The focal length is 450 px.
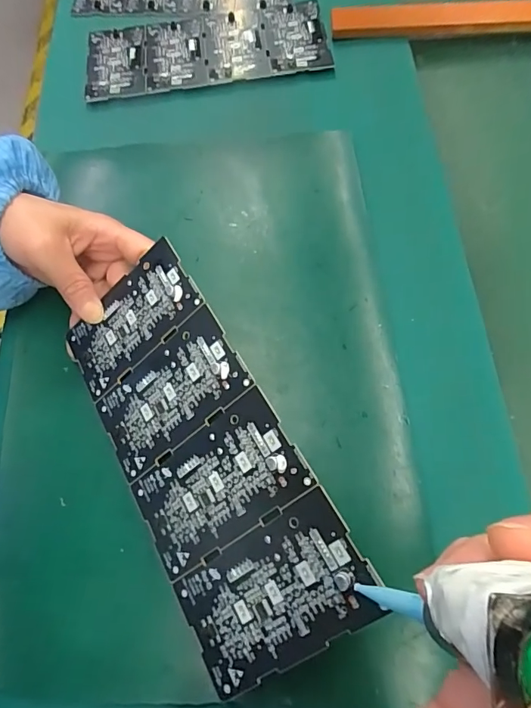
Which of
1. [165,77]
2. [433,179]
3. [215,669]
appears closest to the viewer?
[215,669]

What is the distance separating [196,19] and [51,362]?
365 mm

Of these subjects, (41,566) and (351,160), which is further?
(351,160)

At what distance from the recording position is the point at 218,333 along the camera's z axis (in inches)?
9.46

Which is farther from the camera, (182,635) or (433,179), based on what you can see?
(433,179)

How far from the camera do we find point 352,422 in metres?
0.290

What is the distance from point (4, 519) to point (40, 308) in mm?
142

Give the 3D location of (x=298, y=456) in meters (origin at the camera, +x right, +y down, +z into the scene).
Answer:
(0.015, 0.048, 0.212)

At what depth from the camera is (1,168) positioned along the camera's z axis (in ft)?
0.852

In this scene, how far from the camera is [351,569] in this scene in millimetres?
195

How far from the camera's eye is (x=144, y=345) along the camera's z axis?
0.262 meters

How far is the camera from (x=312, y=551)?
203 millimetres

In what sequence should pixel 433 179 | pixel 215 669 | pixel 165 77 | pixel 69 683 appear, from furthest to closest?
pixel 165 77 → pixel 433 179 → pixel 69 683 → pixel 215 669

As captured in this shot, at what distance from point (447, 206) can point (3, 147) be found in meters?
0.321

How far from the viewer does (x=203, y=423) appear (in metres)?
0.237

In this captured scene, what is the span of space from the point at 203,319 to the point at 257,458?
8.1cm

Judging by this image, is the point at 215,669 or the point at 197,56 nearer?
the point at 215,669

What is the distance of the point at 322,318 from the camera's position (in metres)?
0.315

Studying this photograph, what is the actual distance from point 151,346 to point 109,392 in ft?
0.136

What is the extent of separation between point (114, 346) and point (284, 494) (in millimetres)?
139

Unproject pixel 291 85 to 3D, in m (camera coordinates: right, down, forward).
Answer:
(0.022, -0.243, 0.399)

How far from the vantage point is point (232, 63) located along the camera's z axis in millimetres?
403

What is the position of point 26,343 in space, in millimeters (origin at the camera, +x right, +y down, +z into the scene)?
(-171, -8, 307)
